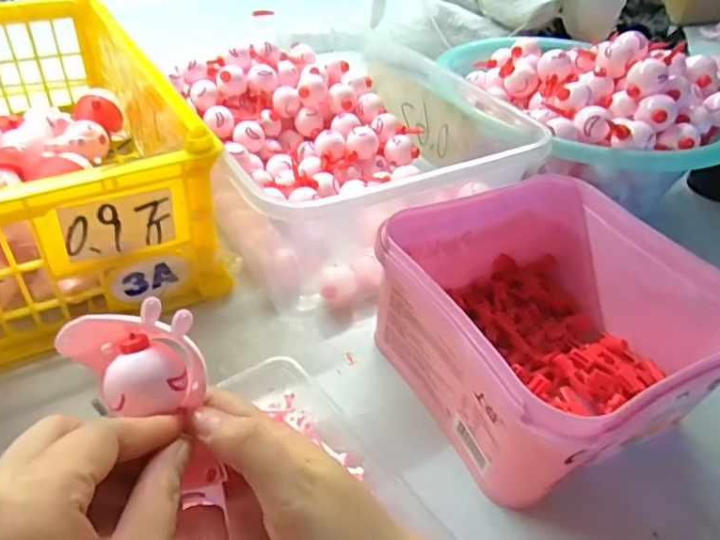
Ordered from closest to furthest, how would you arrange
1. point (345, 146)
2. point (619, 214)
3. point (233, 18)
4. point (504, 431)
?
point (504, 431), point (619, 214), point (345, 146), point (233, 18)

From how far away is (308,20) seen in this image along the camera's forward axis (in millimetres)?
976

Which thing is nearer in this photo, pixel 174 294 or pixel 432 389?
pixel 432 389

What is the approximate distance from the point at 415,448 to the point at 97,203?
27.8 cm

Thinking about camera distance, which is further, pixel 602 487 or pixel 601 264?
pixel 601 264

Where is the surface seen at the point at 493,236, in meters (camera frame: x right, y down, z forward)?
(0.111, -0.028, 0.456)

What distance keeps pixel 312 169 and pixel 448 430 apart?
1.029 feet

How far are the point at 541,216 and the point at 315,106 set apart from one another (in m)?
0.30

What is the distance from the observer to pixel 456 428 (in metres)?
0.36

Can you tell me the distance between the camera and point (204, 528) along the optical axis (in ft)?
0.81

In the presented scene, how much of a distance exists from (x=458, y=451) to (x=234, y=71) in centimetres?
46.3

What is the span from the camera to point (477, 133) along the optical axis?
0.53 meters

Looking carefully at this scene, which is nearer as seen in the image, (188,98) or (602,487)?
(602,487)

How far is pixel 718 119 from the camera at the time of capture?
0.54 meters

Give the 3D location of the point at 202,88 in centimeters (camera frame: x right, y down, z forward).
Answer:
(-17.7, -20.3, 58.1)

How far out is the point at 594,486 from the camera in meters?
0.36

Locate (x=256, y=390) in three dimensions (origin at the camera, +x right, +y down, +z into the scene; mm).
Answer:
(-78, 90, 389)

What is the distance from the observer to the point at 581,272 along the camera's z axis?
457 mm

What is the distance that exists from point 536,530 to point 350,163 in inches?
15.19

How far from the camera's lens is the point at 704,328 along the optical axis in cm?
37.9

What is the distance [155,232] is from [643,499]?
15.16 inches

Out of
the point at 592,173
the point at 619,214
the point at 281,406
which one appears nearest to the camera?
the point at 281,406

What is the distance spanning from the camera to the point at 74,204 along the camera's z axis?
0.35m
